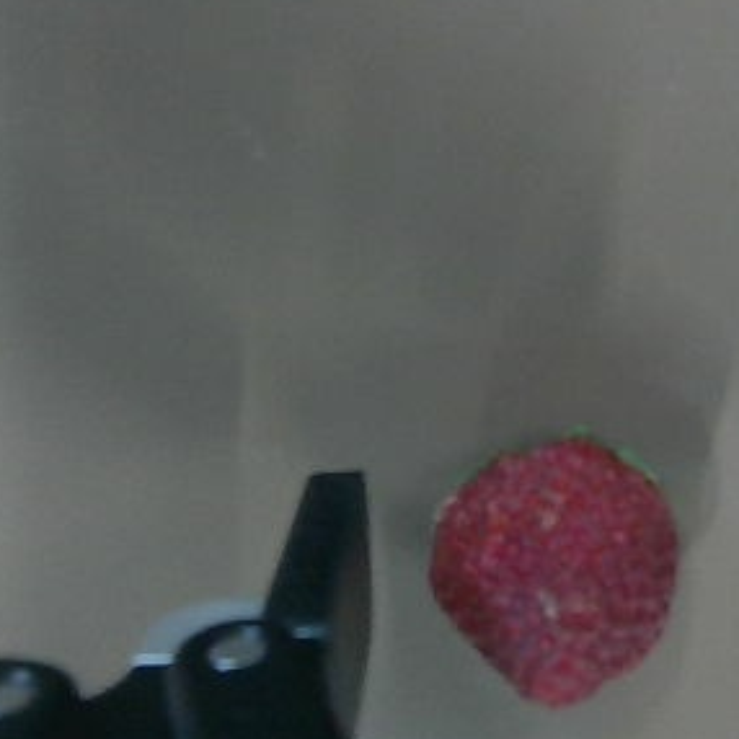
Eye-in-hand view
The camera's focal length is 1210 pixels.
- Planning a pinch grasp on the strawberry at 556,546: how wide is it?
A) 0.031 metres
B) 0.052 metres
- A
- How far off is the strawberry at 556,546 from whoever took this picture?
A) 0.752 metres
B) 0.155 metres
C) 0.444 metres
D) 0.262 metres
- B
